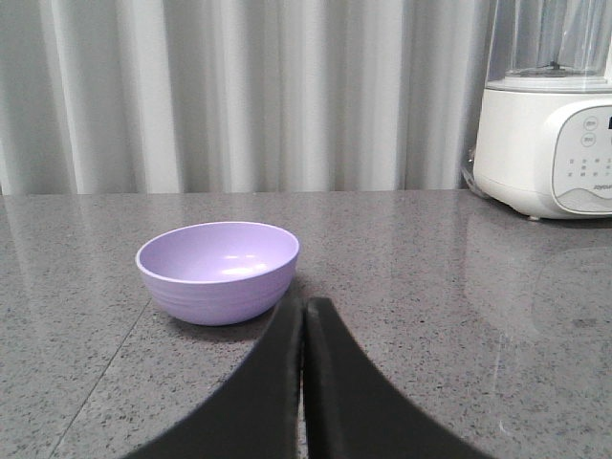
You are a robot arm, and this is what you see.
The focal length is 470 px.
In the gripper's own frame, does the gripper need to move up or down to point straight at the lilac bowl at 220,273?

down

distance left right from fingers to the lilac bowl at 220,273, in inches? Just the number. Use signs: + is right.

-3.0

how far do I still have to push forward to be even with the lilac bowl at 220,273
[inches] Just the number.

11.9

